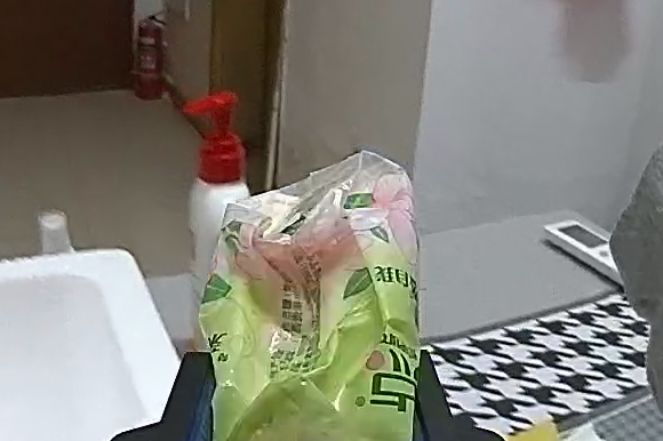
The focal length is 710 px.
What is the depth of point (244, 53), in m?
2.947
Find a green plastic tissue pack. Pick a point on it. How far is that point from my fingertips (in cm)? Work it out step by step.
Where the fingertips would meet: pixel (302, 373), depth ~ 13.1 cm
Green plastic tissue pack: pixel (308, 314), depth ~ 11.5 cm
Ahead = object depth - fingertip depth = 11.5 - 13.1 = -1.6 cm
Right of the fingertips ~ 0.1 cm
Down from the fingertips ~ -1.4 cm
Straight-line distance = sqrt(ahead**2 + right**2 + down**2) = sqrt((-1.6)**2 + 0.1**2 + (-1.4)**2) = 2.1 cm
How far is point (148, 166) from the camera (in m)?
2.881
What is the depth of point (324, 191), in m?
0.137
